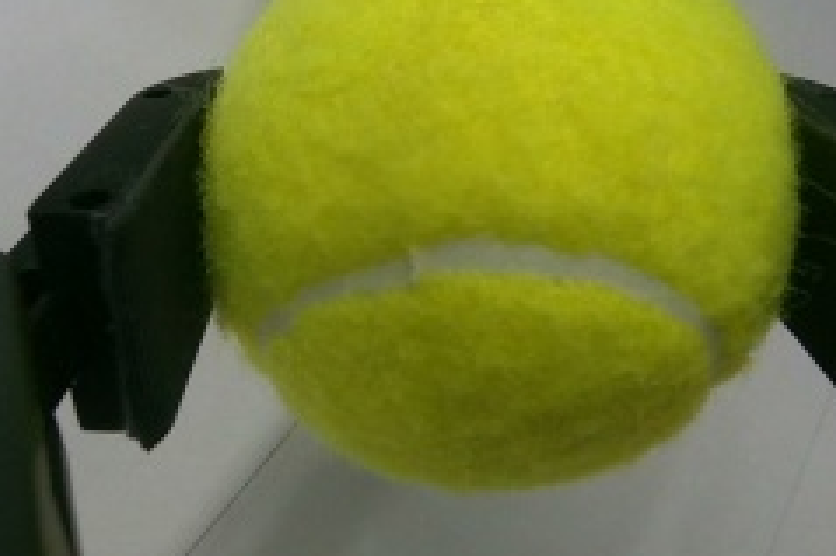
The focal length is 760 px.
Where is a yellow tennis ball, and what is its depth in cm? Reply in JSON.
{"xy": [498, 180], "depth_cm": 6.7}
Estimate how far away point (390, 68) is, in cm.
7.1
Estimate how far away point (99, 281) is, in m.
0.075
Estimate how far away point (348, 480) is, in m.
0.146
